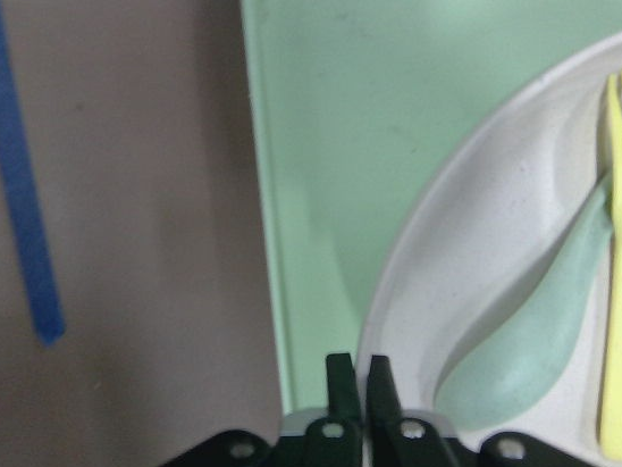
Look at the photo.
The camera sees pixel (213, 47) at a depth of 20.1cm.
The z-distance from the camera to pixel (118, 213) is 20.5cm.
The photo places pixel (561, 236) at a depth of 18.0cm.
The range from the camera to pixel (15, 219) is 19.6cm.
A straight line from pixel (213, 47) to pixel (173, 74) would be 1.9cm long.
Pixel (173, 74) is at a depth of 19.9cm.
The camera sees pixel (427, 85) at a depth of 22.2cm.
